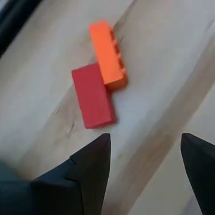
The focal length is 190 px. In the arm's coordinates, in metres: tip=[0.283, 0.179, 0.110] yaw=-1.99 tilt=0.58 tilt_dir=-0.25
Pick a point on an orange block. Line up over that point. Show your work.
Orange block: at (108, 60)
Where the gripper would land: (148, 147)
Error right in the picture ~ -0.035 m
Error up in the picture ~ 0.084 m
Picture right, in the arm's axes = (cos(yaw), sin(yaw)) = (cos(-1.99), sin(-1.99)) = (-0.407, -0.913)
Picture up, in the arm's axes = (-sin(yaw), cos(yaw)) = (0.913, -0.407)
Move = error right * picture right + error up * picture up = -0.035 * (-0.407, -0.913) + 0.084 * (0.913, -0.407) = (0.091, -0.002) m
Target = tip + move = (0.283, 0.179) + (0.091, -0.002) = (0.374, 0.177) m
Length of the move = sqrt(0.091**2 + (-0.002)**2) = 0.091 m
Lined up before the move (within 0.02 m)? 0.091 >= 0.02, so no
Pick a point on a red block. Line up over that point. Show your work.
Red block: at (91, 96)
Where the gripper would land: (148, 147)
Error right in the picture ~ -0.052 m
Error up in the picture ~ 0.048 m
Picture right, in the arm's axes = (cos(yaw), sin(yaw)) = (cos(-1.99), sin(-1.99)) = (-0.407, -0.913)
Picture up, in the arm's axes = (-sin(yaw), cos(yaw)) = (0.913, -0.407)
Move = error right * picture right + error up * picture up = -0.052 * (-0.407, -0.913) + 0.048 * (0.913, -0.407) = (0.065, 0.028) m
Target = tip + move = (0.283, 0.179) + (0.065, 0.028) = (0.348, 0.207) m
Length of the move = sqrt(0.065**2 + 0.028**2) = 0.071 m
Lined up before the move (within 0.02 m)? 0.071 >= 0.02, so no
